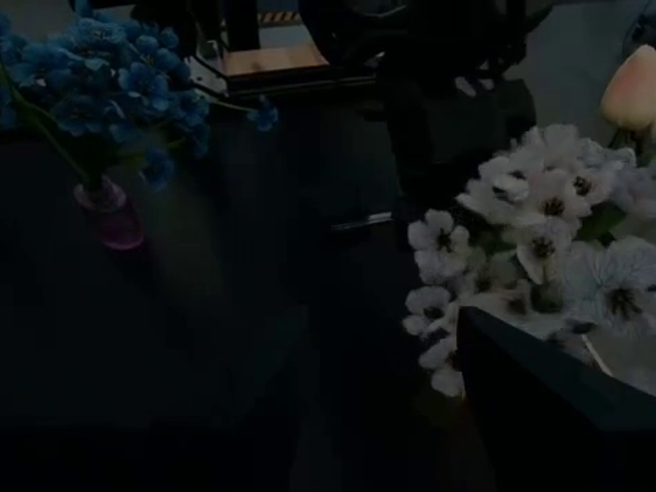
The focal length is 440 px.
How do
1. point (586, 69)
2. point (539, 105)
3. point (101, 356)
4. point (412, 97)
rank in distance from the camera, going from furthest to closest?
point (586, 69)
point (539, 105)
point (101, 356)
point (412, 97)

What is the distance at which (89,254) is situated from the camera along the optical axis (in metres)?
0.53

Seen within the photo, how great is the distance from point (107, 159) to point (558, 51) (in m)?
2.96

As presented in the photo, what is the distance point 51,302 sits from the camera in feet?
1.61

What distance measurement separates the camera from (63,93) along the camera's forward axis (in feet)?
1.01

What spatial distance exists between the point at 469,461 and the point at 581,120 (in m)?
2.29

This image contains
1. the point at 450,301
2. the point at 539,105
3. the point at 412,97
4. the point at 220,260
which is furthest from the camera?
the point at 539,105

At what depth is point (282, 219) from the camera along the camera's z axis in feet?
1.89

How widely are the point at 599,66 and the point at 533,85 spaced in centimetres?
54.1

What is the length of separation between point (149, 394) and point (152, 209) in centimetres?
25.0

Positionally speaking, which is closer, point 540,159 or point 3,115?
point 540,159

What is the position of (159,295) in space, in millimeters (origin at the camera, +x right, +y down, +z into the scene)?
(-187, 56, 500)

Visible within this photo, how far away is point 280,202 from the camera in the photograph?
59.5cm

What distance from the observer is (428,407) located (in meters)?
0.42

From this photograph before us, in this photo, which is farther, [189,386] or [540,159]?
[189,386]

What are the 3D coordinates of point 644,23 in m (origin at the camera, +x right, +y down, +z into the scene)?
(2.057, -1.445, 2.773)

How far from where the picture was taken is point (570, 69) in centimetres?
251.6

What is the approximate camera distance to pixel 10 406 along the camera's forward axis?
1.374 ft

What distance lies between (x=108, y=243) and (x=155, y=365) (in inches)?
6.83

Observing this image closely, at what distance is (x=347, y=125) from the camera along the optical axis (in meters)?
0.71

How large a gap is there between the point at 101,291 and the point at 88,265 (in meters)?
0.04

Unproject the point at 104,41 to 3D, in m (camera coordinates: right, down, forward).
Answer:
(-0.148, -0.136, 0.299)
